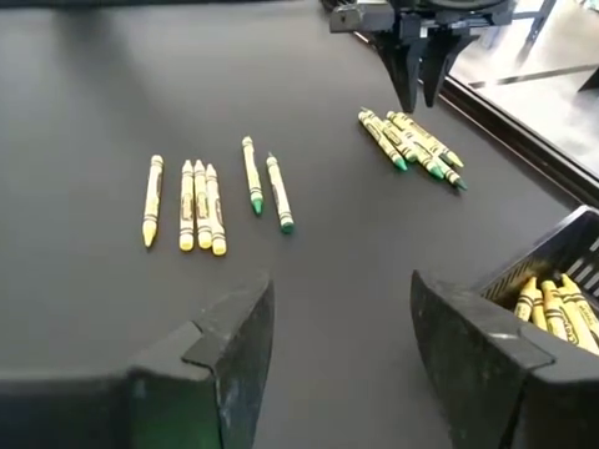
Measured from the camera, the spot at pixel (402, 29) is 35.0 centimeters away.
The extra depth of the spot at pixel (578, 102) over the spot at pixel (535, 318) is 221.1 centimeters.
Depth-wise, of the spot at pixel (493, 86) and the spot at pixel (407, 225), the nearer is the spot at pixel (407, 225).
The camera sees the spot at pixel (99, 324) at a depth of 22.9 centimeters.
Measured point to point, the spot at pixel (99, 324) and the spot at pixel (346, 181) are 21.2 centimeters apart.
Relative to the camera, the spot at pixel (346, 181) sits at a depth of 34.3 centimeters.
The vector from the spot at pixel (407, 225) to the spot at pixel (493, 86) has a length of 261.1 centimeters.
